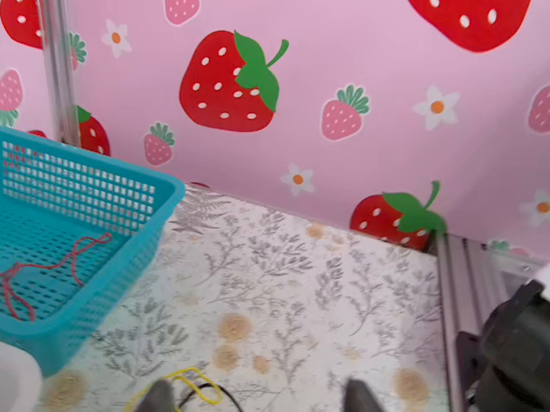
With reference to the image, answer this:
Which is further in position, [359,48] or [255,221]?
[255,221]

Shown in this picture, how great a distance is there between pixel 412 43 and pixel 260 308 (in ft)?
1.31

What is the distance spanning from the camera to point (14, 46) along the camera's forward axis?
0.67 metres

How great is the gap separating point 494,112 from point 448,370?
33.7 centimetres

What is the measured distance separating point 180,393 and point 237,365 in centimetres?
6.5

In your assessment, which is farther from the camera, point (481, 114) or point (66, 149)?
point (481, 114)

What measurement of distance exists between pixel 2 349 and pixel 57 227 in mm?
302

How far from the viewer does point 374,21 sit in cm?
57.8

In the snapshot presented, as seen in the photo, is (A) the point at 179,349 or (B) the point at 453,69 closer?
(A) the point at 179,349

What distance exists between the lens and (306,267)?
0.60 m

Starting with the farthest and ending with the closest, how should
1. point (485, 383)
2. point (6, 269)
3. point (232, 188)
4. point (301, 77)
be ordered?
point (232, 188) → point (301, 77) → point (6, 269) → point (485, 383)

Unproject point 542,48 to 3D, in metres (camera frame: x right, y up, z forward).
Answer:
(0.351, 0.195, 0.542)

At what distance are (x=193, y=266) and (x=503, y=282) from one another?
45.0 cm

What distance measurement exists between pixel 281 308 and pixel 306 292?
0.04 m

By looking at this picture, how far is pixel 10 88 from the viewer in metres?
0.69

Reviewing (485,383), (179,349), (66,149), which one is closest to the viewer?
(485,383)

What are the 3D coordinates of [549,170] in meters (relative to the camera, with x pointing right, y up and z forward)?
(0.400, 0.052, 0.619)

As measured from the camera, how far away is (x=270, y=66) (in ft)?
2.14

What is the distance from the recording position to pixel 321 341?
50.4cm

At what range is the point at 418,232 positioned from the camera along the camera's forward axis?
72.8 centimetres

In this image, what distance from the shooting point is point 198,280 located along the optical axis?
552 mm

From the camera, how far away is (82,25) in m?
0.72

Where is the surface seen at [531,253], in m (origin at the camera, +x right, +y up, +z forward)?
(0.409, -0.067, 0.689)
